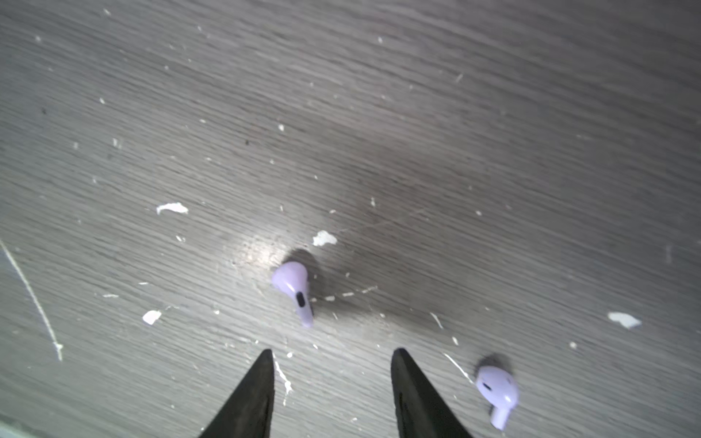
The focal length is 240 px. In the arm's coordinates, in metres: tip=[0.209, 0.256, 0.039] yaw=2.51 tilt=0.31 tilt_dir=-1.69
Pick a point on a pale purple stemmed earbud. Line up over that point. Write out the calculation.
Pale purple stemmed earbud: pixel (294, 290)
Where the gripper would land: (341, 318)
Error right in the picture ~ -0.018 m
Error up in the picture ~ 0.020 m
Picture right, in the arm's axes = (cos(yaw), sin(yaw)) = (cos(2.51), sin(2.51)) = (-0.807, 0.590)
Picture up, in the arm's axes = (-sin(yaw), cos(yaw)) = (-0.590, -0.807)
Move = error right * picture right + error up * picture up = -0.018 * (-0.807, 0.590) + 0.020 * (-0.590, -0.807) = (0.003, -0.027) m
Target = tip + move = (0.209, 0.256) + (0.003, -0.027) = (0.212, 0.229) m
Length of the move = sqrt(0.003**2 + (-0.027)**2) = 0.027 m
Lined up to begin with (within 0.02 m)? 0.027 >= 0.02, so no
